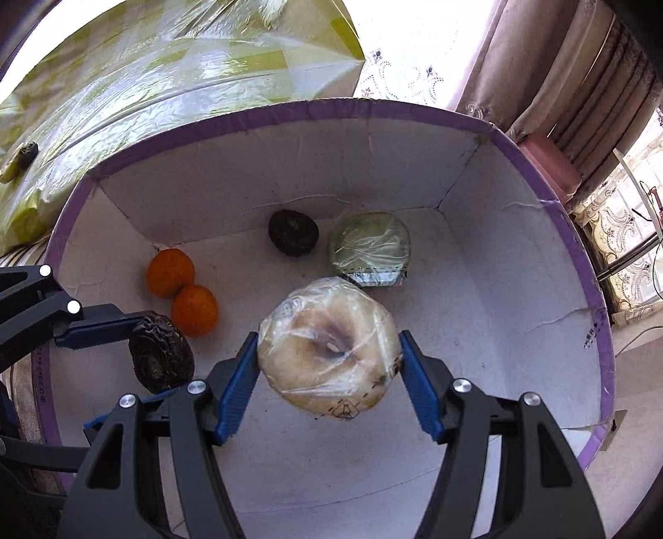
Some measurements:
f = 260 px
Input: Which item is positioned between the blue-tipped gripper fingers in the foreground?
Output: A plastic-wrapped bagel-like item.
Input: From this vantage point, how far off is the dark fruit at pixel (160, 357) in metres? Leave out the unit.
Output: 0.090
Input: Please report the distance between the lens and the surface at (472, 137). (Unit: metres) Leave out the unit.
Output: 0.155
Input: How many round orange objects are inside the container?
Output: There are two round orange objects inside the container.
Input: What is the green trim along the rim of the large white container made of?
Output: The trim is purple, not green.
